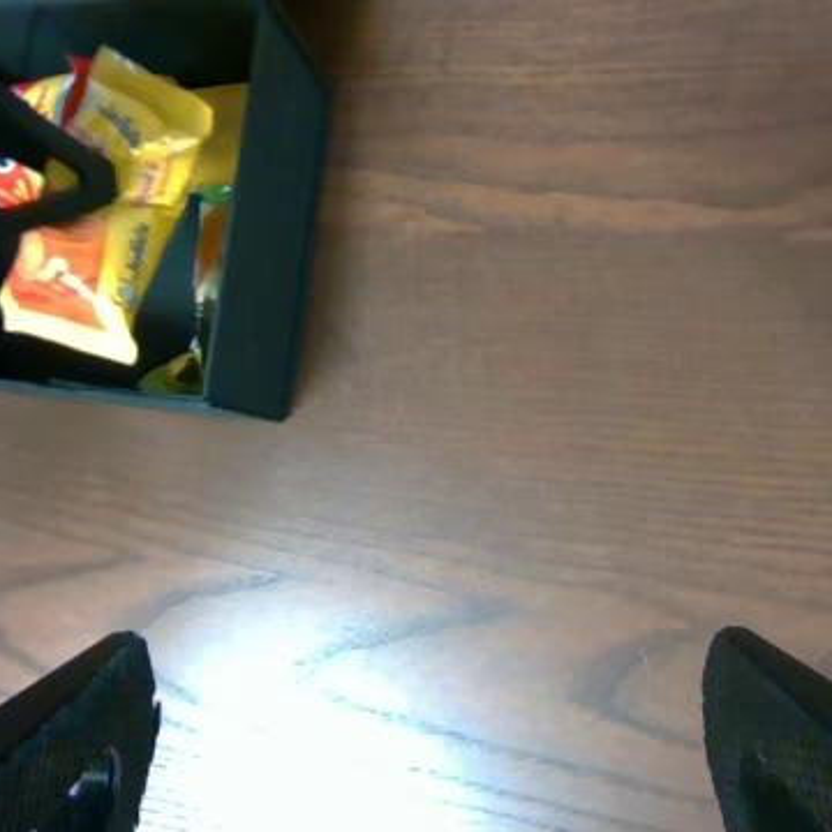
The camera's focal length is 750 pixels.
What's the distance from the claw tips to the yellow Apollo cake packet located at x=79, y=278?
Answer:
0.236 metres.
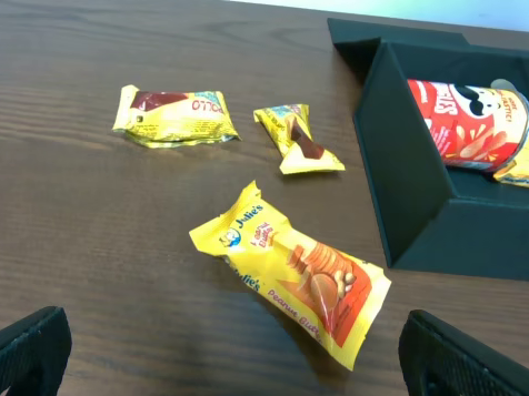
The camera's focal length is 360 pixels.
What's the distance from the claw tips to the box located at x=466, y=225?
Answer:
0.179 metres.
